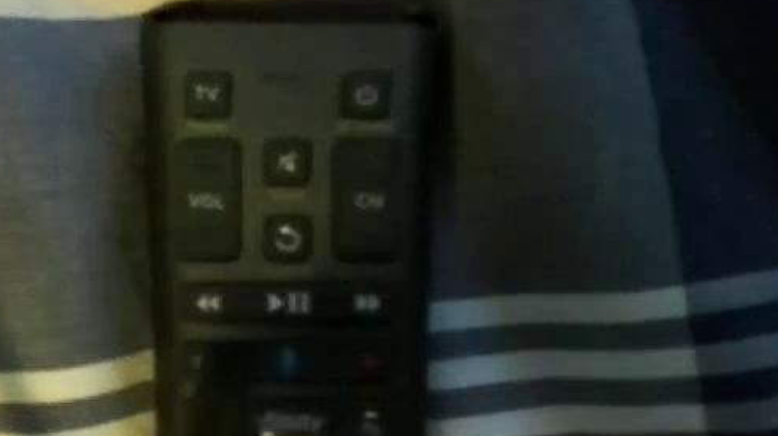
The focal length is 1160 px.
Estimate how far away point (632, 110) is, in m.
0.203
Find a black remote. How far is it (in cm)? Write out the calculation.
Position in the image: (294, 83)
Opposite edges: (155, 295), (423, 297)
Apparent size = sqrt((423 - 155)^2 + (297 - 295)^2) = 268 px
Physical size: about 4.5 cm
Depth = focal length * physical size / apparent size = 1160 * 4.5 / 268 = 19.5 cm
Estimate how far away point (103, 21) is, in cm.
20.3
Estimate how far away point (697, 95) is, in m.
0.205
